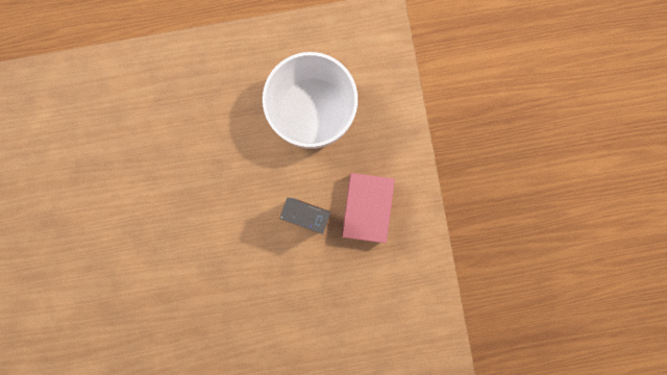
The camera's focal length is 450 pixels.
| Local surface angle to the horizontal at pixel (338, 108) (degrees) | 0 |
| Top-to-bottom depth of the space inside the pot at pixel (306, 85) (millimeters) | 102 |
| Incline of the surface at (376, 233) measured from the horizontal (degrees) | 0 |
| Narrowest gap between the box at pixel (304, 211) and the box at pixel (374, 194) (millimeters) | 28 |
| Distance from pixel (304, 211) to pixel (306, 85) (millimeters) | 278 |
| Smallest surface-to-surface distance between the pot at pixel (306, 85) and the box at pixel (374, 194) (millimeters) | 66 |
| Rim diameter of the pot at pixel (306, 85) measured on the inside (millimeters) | 160 |
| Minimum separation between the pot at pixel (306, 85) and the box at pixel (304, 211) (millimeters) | 95 |
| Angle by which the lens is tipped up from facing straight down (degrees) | 2 |
